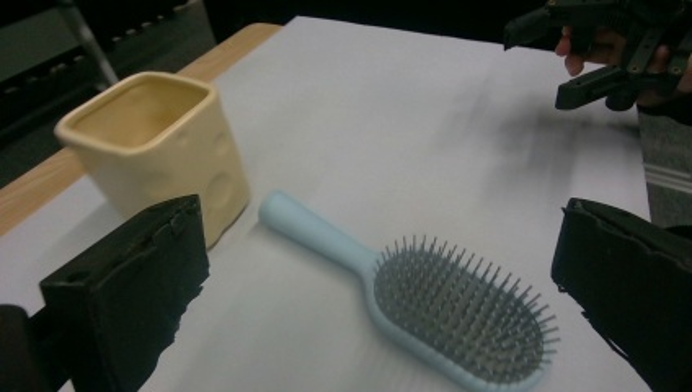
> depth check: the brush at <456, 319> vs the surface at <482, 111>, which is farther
surface at <482, 111>
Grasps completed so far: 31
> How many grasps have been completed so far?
So far, 31 grasps have been completed.
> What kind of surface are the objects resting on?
They are resting on a table with a white covering.
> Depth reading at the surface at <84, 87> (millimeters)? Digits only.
1726
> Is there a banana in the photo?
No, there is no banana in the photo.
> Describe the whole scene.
A light blue hairbrush with its bristles facing up lies on a white-covered table, near a pale yellow cup with round dents in its sides. Dark gripper jaws show at the left and right edges. At the upper right, a hand is near another black device.
